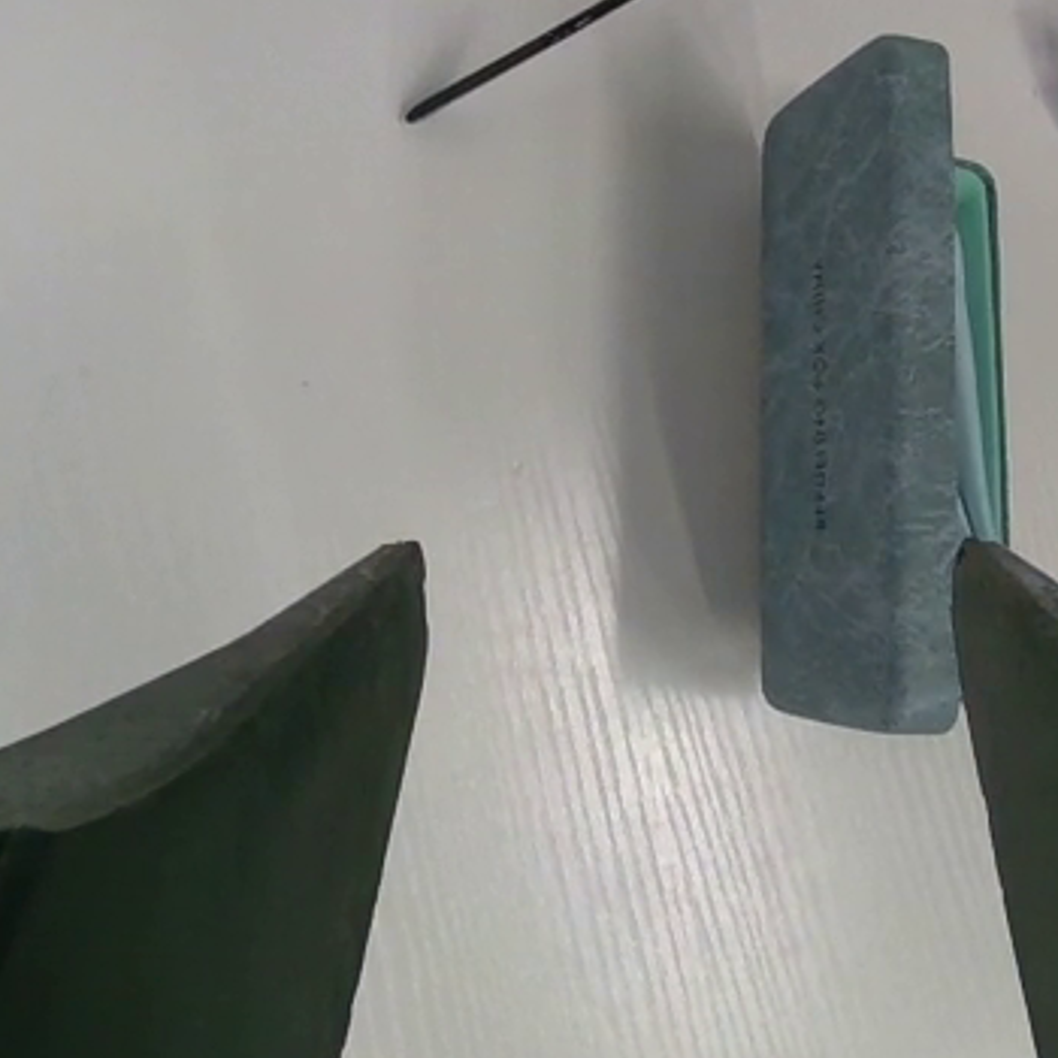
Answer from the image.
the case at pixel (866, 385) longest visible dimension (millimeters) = 156
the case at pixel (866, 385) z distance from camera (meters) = 0.267
